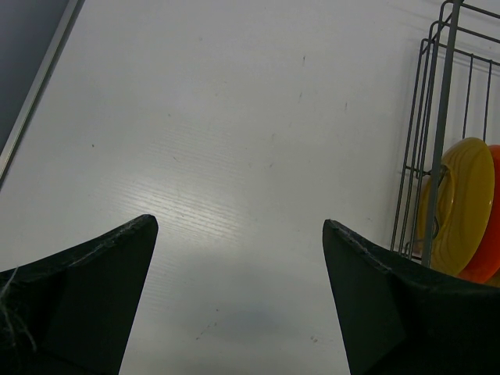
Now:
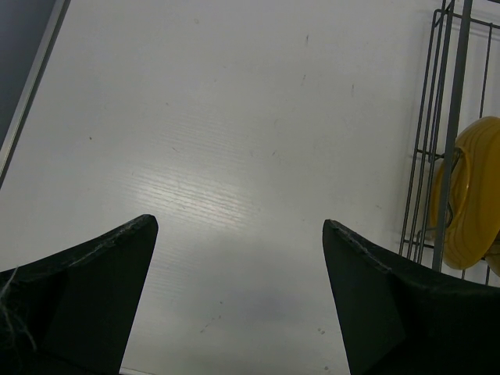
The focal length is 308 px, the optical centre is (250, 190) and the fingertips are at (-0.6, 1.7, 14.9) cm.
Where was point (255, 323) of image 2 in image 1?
[250, 332]
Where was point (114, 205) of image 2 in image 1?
[112, 212]
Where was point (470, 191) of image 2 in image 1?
[454, 205]
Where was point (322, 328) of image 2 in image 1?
[315, 336]
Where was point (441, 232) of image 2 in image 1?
[428, 244]
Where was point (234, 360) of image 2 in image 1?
[229, 368]
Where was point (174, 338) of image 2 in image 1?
[169, 345]
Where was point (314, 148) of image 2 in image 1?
[309, 162]
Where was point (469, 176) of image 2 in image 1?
[454, 191]
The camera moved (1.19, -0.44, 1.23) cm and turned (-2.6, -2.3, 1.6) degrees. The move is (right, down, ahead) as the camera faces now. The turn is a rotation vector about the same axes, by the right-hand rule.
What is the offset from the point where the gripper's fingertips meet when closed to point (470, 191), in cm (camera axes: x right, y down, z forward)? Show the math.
In image 1: (454, 205)
Lens distortion: small
Without the rotation = (454, 205) rotated by (2.6, 2.3, -1.6) degrees = (472, 185)
Disparity in y = 185 − 191 = -6 px, too small to triangulate
Depth ≈ 25.8 cm
Right of the camera ≈ 18.7 cm
Down from the camera ≈ 0.1 cm
Offset = (right, down, depth) − fingertips = (18.7, 0.1, 25.8) − (-0.6, 1.7, 14.9) = (19.3, -1.6, 10.9) cm
If I closed now, would that point be between the fingertips? no
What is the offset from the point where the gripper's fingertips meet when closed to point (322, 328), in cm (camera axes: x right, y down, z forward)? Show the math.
In image 1: (315, 336)
Lens distortion: small
Without the rotation = (315, 336) rotated by (2.6, 2.3, -1.6) degrees = (330, 319)
Disparity in y = 319 − 328 = -9 px, too small to triangulate
Depth ≈ 34.4 cm
Right of the camera ≈ 8.1 cm
Down from the camera ≈ 15.6 cm
Offset = (right, down, depth) − fingertips = (8.1, 15.6, 34.4) − (-0.6, 1.7, 14.9) = (8.7, 13.9, 19.5) cm
If I closed now, would that point be between the fingertips? no
